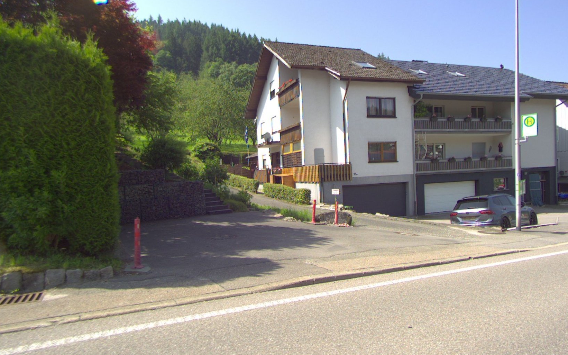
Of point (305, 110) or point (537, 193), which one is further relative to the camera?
point (537, 193)

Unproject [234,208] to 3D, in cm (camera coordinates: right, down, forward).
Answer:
(-206, 123, 1414)

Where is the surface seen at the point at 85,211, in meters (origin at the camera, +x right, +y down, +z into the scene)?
(-3.26, 0.54, 5.49)

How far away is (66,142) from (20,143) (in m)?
0.58

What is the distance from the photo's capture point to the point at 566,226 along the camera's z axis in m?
12.3

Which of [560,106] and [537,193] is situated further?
[560,106]

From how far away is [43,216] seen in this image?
496 centimetres

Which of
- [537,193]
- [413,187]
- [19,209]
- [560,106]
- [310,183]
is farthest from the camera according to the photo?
[560,106]

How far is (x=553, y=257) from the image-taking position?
23.6 ft

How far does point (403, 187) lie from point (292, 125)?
8.51m

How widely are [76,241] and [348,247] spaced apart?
16.8ft

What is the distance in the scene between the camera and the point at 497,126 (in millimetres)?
25752

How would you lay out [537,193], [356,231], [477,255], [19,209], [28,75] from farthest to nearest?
[537,193] → [356,231] → [477,255] → [28,75] → [19,209]

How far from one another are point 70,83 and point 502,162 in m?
28.7

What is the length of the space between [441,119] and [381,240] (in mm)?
18497

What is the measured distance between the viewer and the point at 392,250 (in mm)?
7092

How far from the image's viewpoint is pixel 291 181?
79.1 ft

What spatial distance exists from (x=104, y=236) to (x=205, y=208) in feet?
25.4

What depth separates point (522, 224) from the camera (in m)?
12.7

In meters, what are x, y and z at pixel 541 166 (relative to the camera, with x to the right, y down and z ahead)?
(21.59, -0.90, 29.24)

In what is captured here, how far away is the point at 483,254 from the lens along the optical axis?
23.9ft

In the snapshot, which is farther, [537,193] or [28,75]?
[537,193]

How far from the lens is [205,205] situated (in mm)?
13472
